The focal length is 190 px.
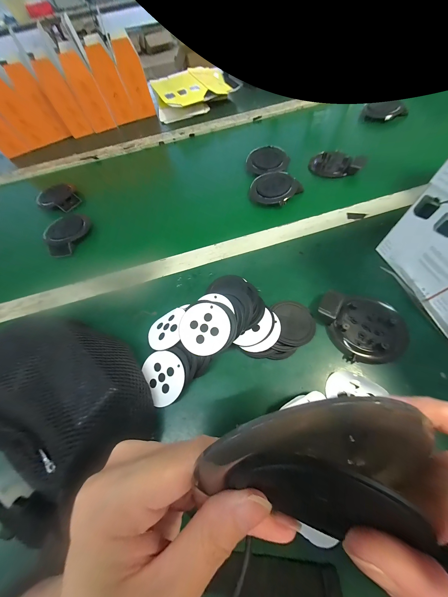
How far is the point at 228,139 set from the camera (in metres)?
0.544

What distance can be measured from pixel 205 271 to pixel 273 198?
208 millimetres

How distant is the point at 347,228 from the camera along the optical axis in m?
0.324

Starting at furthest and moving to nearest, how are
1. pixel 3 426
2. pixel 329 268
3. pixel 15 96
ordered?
pixel 15 96
pixel 329 268
pixel 3 426

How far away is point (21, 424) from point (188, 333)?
168mm

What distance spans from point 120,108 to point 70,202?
334 millimetres

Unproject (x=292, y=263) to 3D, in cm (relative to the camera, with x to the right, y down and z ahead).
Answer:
(10.7, -5.4, 30.5)

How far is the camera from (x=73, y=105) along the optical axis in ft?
1.742

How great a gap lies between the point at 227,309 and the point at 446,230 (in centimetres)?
25.3

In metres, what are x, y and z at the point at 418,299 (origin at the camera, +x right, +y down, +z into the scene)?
(0.256, 0.002, 0.257)

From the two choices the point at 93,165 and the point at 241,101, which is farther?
the point at 241,101

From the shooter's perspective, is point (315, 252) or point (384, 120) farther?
point (384, 120)

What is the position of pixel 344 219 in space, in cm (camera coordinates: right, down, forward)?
(20.7, -13.7, 33.6)

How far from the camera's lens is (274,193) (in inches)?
14.99

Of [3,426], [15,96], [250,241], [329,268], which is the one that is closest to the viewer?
[3,426]

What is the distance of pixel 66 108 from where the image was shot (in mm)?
533

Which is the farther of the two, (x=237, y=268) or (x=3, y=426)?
(x=237, y=268)

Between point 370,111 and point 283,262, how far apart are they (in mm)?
543

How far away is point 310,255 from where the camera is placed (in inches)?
12.12

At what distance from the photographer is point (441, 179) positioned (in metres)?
0.197

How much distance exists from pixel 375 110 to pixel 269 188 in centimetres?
40.9

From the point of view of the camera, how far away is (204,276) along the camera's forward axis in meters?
0.312

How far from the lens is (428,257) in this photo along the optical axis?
23.5cm
